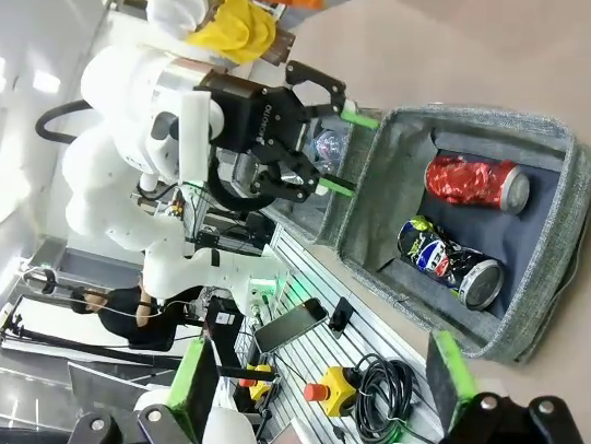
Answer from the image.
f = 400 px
Prompt: Between the surface at (354, 247) and the basket at pixel (572, 210), what's closest to the camera?
Response: the basket at pixel (572, 210)

Prompt: Report the depth value at the surface at (579, 156). (Unit: m)
Response: about 0.264 meters

Prompt: From the camera's viewpoint, is the surface at (34, 211) closer in than the surface at (386, 183)? Answer yes or no.
Response: no

Prompt: Find the depth of the surface at (247, 333). (Unit: m)
Response: about 1.214 meters

Prompt: Let me know the depth of the surface at (274, 293). (Unit: m)
Response: about 1.158 meters

Prompt: Less than 5 meters from the camera: is that where the surface at (186, 211) is? Answer yes or no.
Response: yes

